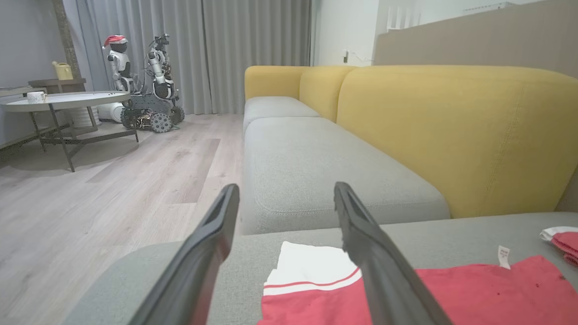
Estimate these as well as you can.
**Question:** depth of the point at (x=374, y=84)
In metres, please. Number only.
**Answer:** 1.17

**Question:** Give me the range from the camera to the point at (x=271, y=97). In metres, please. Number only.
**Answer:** 2.51

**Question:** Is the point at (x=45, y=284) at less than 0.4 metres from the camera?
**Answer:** no

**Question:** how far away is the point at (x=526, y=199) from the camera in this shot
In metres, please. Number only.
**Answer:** 0.63

